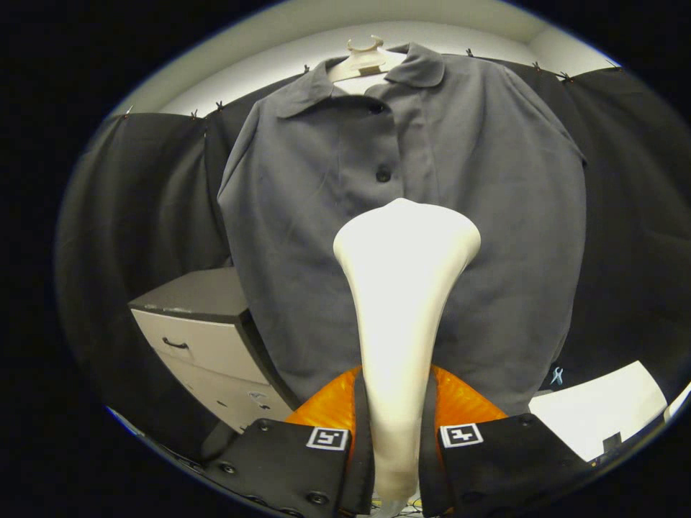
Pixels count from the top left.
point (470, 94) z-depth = 0.175 m
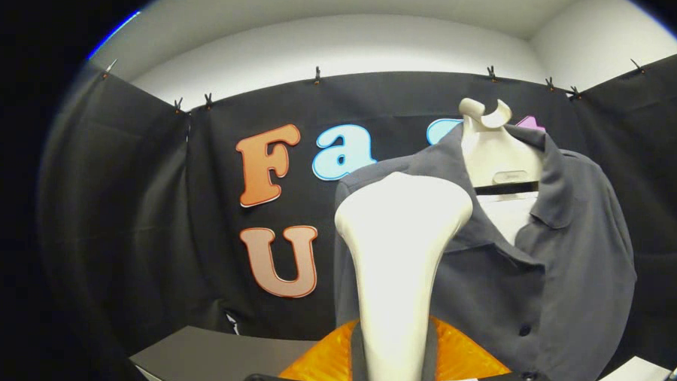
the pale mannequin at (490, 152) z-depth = 0.255 m
